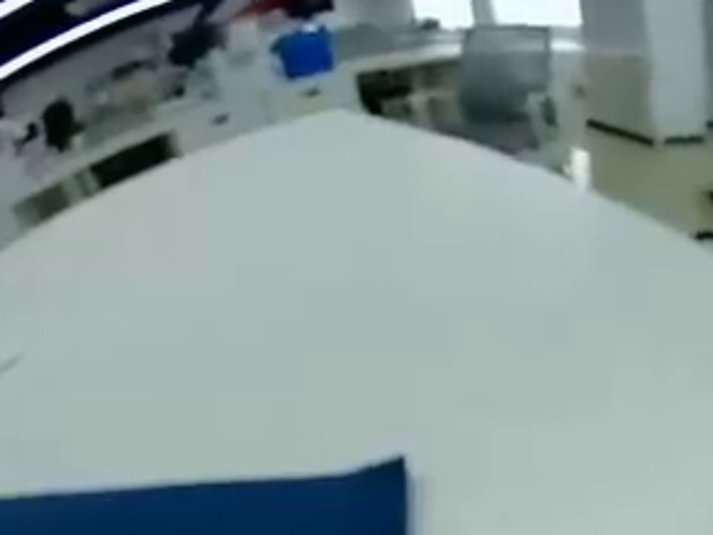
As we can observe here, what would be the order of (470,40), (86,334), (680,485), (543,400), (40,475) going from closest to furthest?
(680,485) → (543,400) → (40,475) → (86,334) → (470,40)

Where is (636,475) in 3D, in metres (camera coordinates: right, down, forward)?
(0.094, 0.062, 0.141)

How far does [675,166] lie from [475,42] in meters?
1.65

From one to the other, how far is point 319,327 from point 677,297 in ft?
0.62

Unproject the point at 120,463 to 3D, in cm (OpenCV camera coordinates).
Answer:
(-10.8, 8.2, 20.1)

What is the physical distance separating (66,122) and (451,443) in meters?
5.67

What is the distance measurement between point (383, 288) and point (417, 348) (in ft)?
0.21

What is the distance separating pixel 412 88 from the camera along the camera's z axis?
278.0 centimetres

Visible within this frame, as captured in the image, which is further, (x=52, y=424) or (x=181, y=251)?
(x=181, y=251)

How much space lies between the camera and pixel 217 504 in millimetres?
167

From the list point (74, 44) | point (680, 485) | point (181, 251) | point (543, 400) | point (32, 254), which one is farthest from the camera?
point (74, 44)

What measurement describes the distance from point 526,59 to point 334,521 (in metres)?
2.44

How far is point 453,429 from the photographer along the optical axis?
178 mm

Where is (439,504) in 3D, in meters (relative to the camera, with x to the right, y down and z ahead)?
(0.027, 0.075, 0.149)

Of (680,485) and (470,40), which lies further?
(470,40)

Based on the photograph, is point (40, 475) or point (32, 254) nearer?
point (40, 475)

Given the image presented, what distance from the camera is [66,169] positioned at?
2.14 meters

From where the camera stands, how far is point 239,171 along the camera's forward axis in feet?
2.19

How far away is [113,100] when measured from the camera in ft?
16.93

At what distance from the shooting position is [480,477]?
155 mm

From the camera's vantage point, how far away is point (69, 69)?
5.15 meters

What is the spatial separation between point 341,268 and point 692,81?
4.23 m

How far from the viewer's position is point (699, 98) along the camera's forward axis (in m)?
3.32
